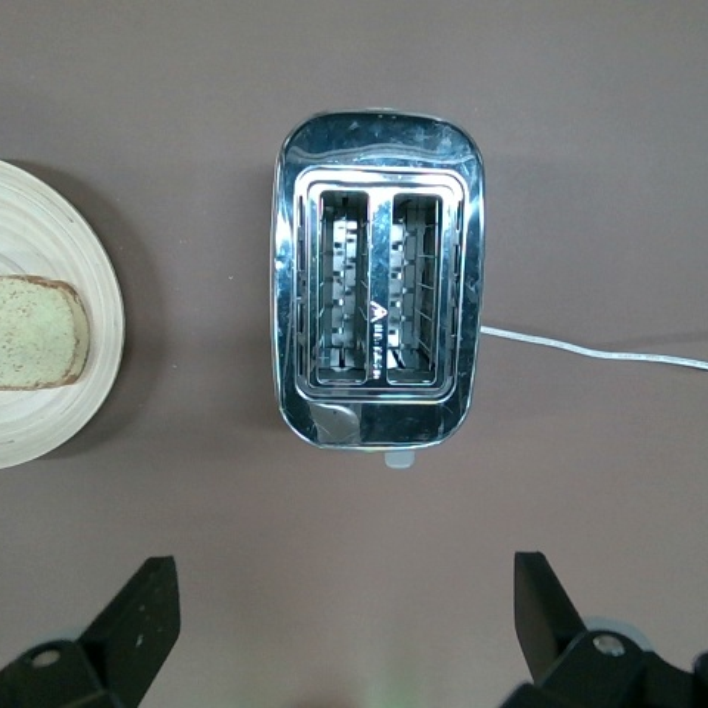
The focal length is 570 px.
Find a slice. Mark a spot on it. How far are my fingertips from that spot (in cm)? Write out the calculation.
Where the fingertips would meet: at (346, 564), depth ≈ 16.4 cm
Slice: at (5, 332), depth ≈ 54.8 cm
Ahead = object depth - fingertip depth = 54.8 - 16.4 = 38.4 cm
Right of the fingertips ≈ -35.6 cm
Down from the fingertips ≈ -8.3 cm
Total distance = √(ahead² + right² + down²) = √(38.4² + (-35.6)² + (-8.3)²) = 53.0 cm
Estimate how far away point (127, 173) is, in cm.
55.8
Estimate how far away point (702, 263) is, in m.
0.614
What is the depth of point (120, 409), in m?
0.600
